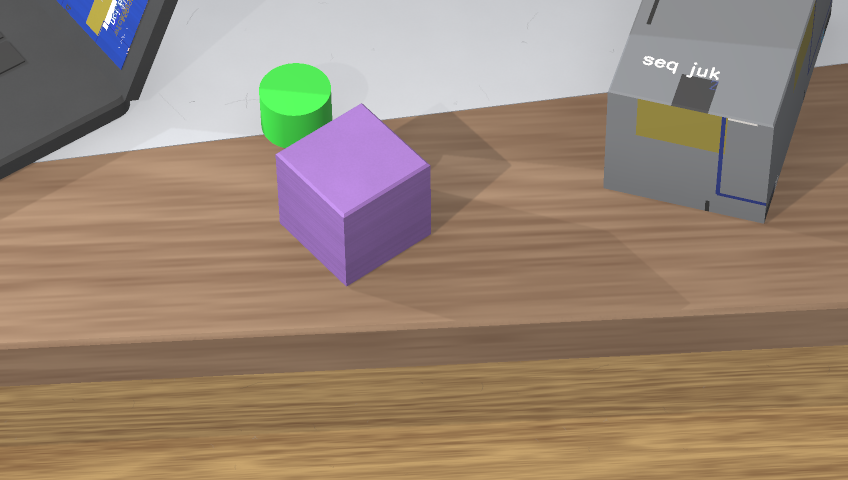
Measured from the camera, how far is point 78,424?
228.3 centimetres

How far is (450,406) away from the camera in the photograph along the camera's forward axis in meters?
2.290

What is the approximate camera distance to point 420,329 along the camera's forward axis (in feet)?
4.799

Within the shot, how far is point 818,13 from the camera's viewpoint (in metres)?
1.522

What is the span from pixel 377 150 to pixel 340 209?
37 millimetres

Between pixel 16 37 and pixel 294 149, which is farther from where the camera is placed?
pixel 16 37

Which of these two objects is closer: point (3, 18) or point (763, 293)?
point (763, 293)

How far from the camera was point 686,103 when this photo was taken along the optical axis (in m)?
1.457

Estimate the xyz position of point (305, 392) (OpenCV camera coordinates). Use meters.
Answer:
(-0.080, 0.103, 2.299)

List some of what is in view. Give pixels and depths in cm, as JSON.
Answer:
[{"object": "cap", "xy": [294, 103], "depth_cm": 151.5}]

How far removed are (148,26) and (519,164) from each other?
0.580ft

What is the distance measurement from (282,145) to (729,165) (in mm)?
203

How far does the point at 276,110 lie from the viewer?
151.2 centimetres

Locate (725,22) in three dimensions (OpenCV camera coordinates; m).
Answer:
(0.132, -0.095, 1.488)

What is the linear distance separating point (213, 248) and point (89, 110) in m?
0.093

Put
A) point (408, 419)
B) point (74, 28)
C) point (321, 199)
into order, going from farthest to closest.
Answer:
point (408, 419)
point (74, 28)
point (321, 199)

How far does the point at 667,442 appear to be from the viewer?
7.442 ft

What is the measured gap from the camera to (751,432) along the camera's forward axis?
7.458 feet
